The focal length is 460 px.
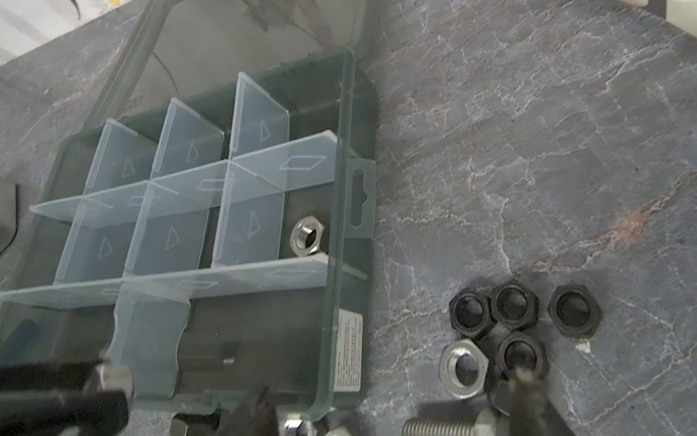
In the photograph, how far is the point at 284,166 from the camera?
296 mm

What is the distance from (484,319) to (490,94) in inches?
5.00

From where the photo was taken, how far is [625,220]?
8.46 inches

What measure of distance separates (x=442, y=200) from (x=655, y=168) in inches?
4.37

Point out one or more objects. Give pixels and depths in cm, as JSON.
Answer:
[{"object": "black nuts", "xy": [510, 316], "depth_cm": 22.9}]

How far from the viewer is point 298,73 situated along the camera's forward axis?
12.31 inches

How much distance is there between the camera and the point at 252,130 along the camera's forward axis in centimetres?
31.2

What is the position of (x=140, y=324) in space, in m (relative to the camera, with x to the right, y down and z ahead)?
(-0.127, 0.059, 0.312)

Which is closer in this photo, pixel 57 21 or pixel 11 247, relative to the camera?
pixel 11 247

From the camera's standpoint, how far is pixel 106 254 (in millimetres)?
376

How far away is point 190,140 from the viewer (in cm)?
35.9

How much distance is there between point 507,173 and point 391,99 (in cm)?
10.0

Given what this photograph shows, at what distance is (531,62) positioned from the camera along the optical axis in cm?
26.4

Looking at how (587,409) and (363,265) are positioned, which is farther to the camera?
(363,265)

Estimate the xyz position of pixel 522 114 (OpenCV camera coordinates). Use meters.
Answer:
(0.103, -0.057, 0.258)

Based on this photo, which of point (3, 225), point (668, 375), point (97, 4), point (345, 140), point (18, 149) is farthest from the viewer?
point (97, 4)

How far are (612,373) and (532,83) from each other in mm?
149

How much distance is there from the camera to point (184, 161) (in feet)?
1.158
